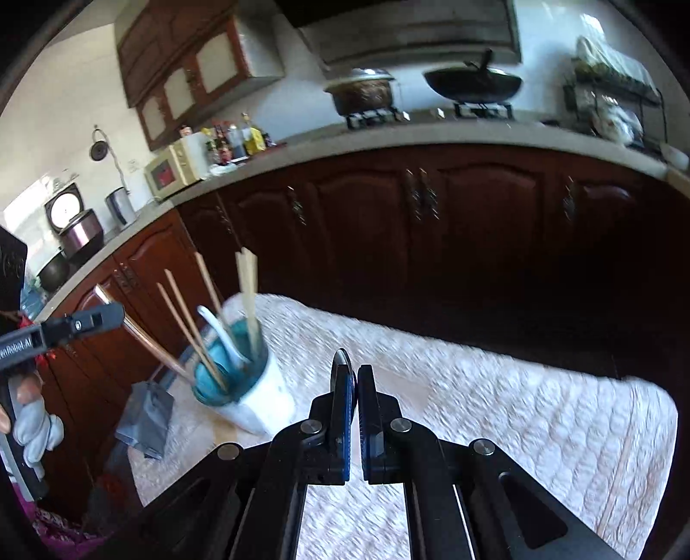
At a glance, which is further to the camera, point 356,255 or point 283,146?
point 283,146

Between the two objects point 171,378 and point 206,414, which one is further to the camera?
point 171,378

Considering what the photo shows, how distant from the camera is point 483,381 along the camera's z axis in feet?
0.904

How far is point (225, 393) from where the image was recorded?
1.074 ft

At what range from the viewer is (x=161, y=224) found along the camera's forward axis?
1.049m

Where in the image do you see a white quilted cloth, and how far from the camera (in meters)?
[518,409], 0.244 meters

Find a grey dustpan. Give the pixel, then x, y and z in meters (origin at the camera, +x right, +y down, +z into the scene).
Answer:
(147, 414), at (-0.338, 0.182, 0.330)

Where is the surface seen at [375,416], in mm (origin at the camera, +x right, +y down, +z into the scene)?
(10, 37, 85)

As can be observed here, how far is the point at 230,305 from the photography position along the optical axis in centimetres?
53.7

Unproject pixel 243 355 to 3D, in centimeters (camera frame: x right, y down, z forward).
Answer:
(-14.1, 6.7, 34.2)

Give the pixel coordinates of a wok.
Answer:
(472, 84)

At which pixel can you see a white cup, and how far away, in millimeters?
(259,401), 285 millimeters

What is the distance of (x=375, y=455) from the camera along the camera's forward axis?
0.071 meters

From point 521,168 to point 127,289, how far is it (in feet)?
5.088

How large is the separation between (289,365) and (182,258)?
1151 millimetres

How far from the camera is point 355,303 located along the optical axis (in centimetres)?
107.0

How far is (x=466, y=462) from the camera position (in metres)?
0.064

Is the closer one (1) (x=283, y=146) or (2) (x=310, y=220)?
(2) (x=310, y=220)

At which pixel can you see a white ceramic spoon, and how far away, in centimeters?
(218, 330), 32.8 centimeters

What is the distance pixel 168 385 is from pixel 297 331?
1247 millimetres

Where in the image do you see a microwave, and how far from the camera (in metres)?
[175, 170], 1.149 metres

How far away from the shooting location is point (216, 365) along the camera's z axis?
32.8 centimetres

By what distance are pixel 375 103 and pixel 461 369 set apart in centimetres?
83.6
